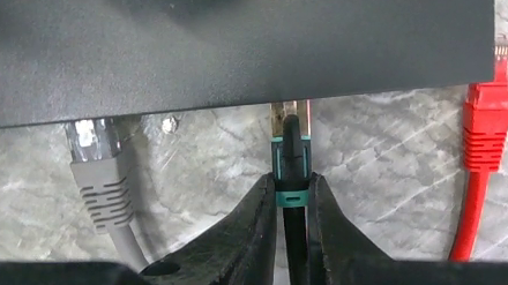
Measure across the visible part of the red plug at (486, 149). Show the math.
Real span ≈ 1.2 cm
Edge pixels: (464, 147), (503, 151)
Span in pixels = sqrt((503 - 464)^2 + (151 - 147)^2) = 39 px
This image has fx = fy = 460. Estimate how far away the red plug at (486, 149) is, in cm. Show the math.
Distance = focal length * real span / span in pixels = 460 * 1.2 / 39 = 14.2 cm
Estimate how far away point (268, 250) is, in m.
0.12
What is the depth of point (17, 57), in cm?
11.7
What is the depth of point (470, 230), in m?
0.16
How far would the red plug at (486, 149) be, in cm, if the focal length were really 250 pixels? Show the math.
Distance = focal length * real span / span in pixels = 250 * 1.2 / 39 = 7.7 cm
